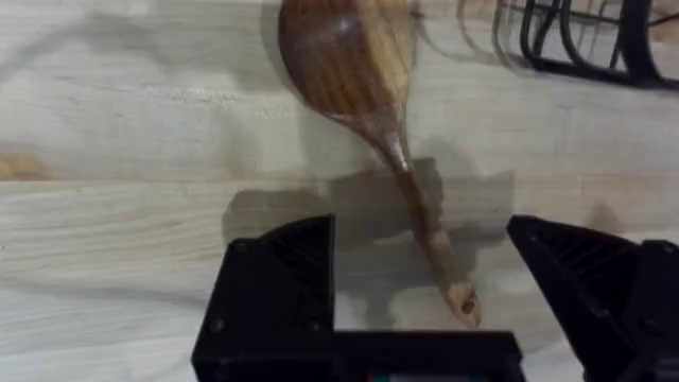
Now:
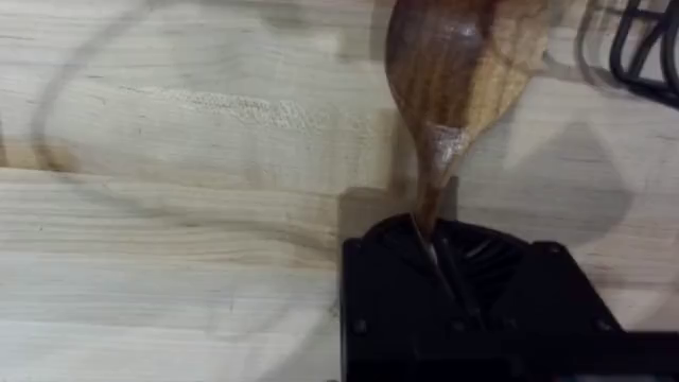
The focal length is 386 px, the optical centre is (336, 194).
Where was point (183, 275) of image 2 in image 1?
[166, 278]
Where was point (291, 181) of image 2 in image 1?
[271, 170]
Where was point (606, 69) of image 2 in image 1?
[517, 54]
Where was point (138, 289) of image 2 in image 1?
[117, 301]
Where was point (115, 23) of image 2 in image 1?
[88, 23]
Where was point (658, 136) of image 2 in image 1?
[559, 106]
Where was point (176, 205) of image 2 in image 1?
[157, 204]
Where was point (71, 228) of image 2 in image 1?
[39, 243]
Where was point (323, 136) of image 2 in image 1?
[298, 124]
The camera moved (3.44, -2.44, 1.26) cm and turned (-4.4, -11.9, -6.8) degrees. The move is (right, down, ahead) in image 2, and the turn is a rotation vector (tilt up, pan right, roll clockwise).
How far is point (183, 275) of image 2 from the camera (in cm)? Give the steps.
In image 1: (166, 278)
Lens distortion: small
With the camera's turn undone = (166, 278) rotated by (4.4, 11.9, 6.8) degrees = (250, 228)
Shift in x = 250 - 183 = 67 px
Pixels from centre = 250 - 336 = -86 px
Depth = (focal length * move right - pixels from centre * move ahead) / shift = (386 * 3.44 - (-86) * 1.26) / 67 = (1327.84 - (-108.36)) / 67 = 1436.2 / 67 = 21.4 cm
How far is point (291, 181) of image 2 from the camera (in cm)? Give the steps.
In image 1: (271, 170)
Lens distortion: small
With the camera's turn undone = (271, 170) rotated by (4.4, 11.9, 6.8) degrees = (356, 138)
Shift in x = 356 - 291 = 65 px
Pixels from centre = 356 - 336 = 20 px
Depth = (focal length * move right - pixels from centre * move ahead) / shift = (386 * 3.44 - 20 * 1.26) / 65 = (1327.84 - 25.2) / 65 = 1302.64 / 65 = 20.0 cm
